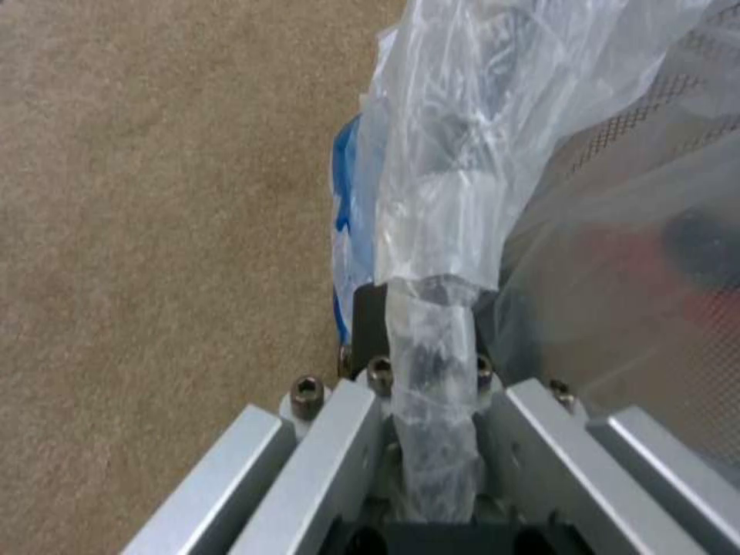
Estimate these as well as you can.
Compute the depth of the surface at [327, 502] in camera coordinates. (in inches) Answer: 2.7 in
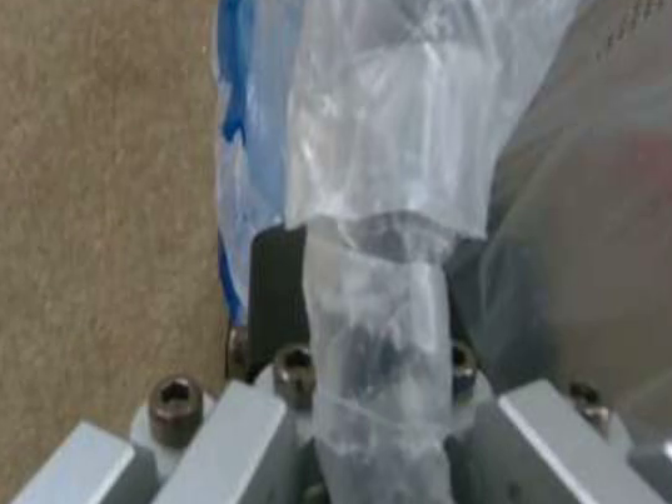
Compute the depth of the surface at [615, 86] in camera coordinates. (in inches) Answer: 9.1 in
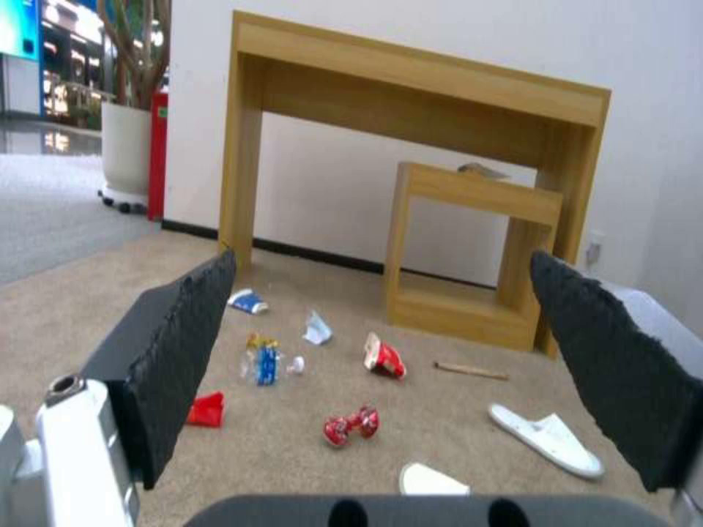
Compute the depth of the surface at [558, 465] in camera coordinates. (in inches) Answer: 32.4 in
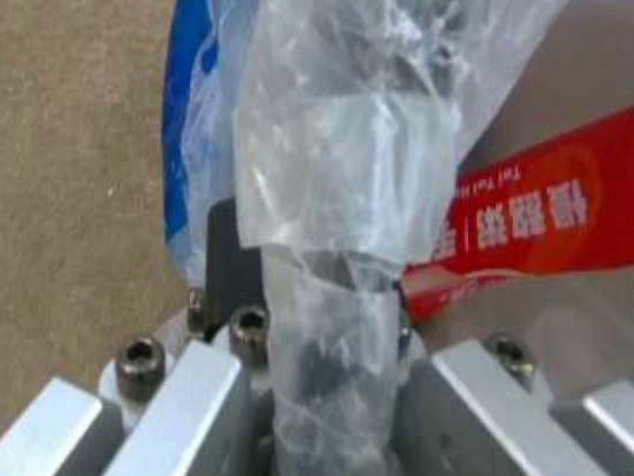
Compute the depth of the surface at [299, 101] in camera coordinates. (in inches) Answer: 3.6 in
